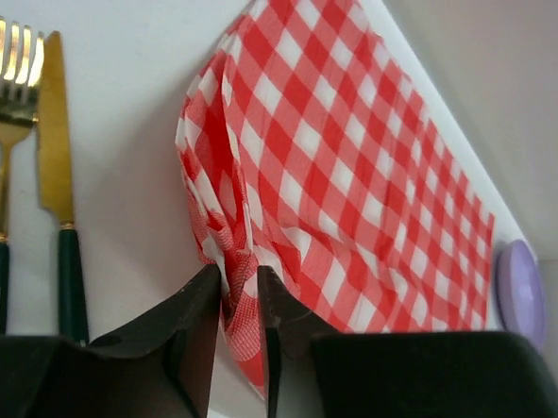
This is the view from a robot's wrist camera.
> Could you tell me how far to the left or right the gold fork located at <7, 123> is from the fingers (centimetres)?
11.9 centimetres left
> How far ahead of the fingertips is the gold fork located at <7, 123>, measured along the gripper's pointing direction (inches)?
3.0 inches
